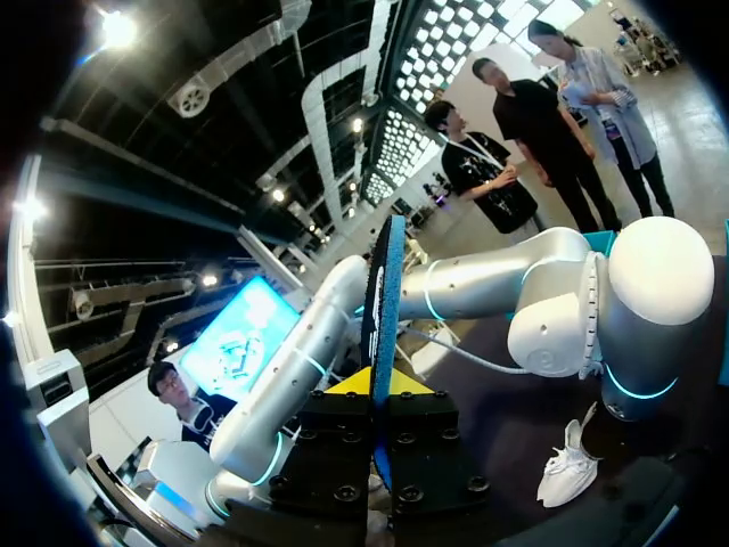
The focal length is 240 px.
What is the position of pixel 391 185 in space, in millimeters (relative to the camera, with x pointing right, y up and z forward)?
(347, 3097, 7395)

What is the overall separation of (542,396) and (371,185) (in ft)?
25.578

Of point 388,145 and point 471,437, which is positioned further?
point 388,145

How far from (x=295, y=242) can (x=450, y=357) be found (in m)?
7.295

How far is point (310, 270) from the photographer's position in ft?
23.792

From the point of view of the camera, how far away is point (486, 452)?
0.461m

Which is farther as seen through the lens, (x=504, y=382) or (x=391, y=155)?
(x=391, y=155)

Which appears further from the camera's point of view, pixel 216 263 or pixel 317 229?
pixel 317 229

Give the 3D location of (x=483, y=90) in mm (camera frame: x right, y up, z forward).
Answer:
(2119, 3907, 3448)

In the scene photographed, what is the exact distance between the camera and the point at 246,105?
3.054 m

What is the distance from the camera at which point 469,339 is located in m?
0.935

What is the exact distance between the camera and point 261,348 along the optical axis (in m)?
1.647

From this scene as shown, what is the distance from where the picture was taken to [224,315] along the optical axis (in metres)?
1.587

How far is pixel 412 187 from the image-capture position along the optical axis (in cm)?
714.3

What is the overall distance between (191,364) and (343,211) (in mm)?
6879

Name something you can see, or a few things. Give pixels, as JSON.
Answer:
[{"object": "insole", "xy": [382, 296]}]

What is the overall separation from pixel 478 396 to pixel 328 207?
24.767ft

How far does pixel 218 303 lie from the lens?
5905mm
